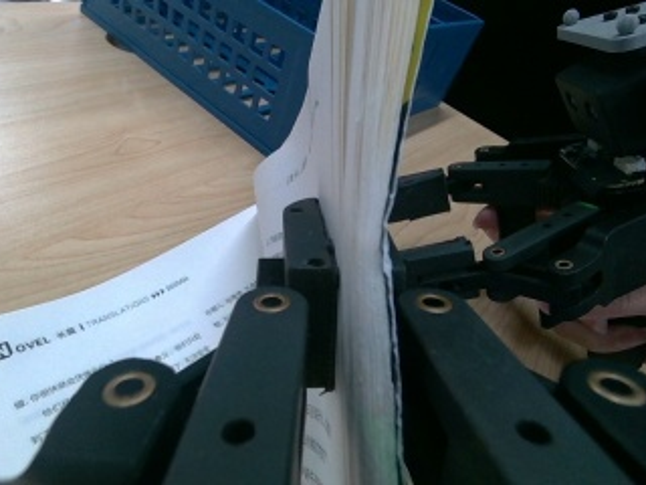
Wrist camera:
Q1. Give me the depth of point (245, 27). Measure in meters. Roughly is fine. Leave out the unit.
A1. 0.28

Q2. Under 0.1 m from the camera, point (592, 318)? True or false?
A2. False.

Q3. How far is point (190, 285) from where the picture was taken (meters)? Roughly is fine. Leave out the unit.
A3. 0.21

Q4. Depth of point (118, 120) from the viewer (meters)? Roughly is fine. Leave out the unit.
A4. 0.28

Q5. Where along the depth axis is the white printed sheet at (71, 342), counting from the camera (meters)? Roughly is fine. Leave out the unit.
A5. 0.17

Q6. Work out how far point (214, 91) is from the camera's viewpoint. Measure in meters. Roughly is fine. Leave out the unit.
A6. 0.31

